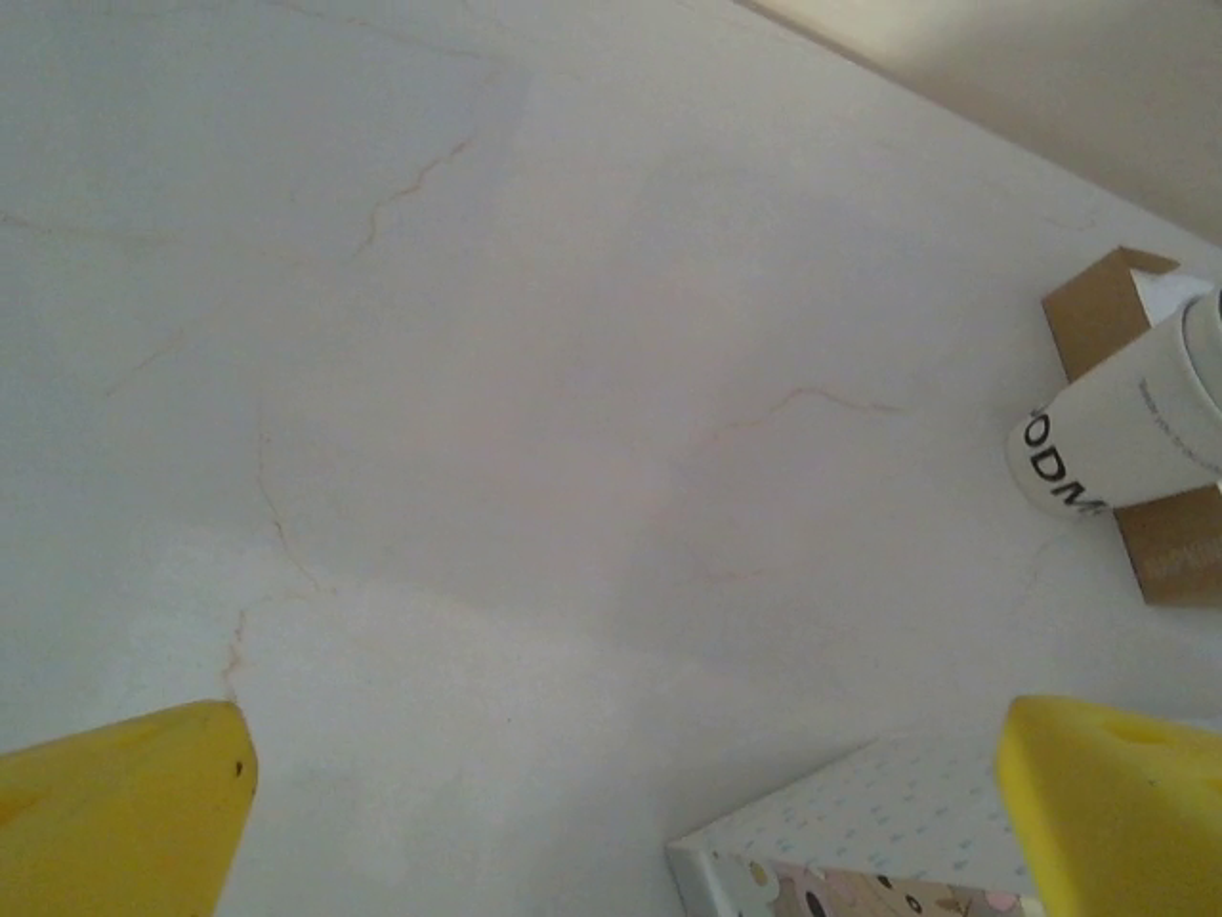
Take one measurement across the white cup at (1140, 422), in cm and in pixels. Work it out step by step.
Actual span ~ 7.2 cm
Edge pixels: (1100, 363), (1188, 490)
Span in the image = sqrt((1188 - 1100)**2 + (490 - 363)**2) = 155 px
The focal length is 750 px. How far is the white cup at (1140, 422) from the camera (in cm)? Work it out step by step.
Distance = focal length * actual span / span in the image = 750 * 7.2 / 155 = 34.8 cm
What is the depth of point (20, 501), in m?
0.244
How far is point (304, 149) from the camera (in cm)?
33.7
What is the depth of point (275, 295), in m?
0.304
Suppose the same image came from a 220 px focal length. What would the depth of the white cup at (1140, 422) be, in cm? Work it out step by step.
Distance = focal length * actual span / span in the image = 220 * 7.2 / 155 = 10.2 cm
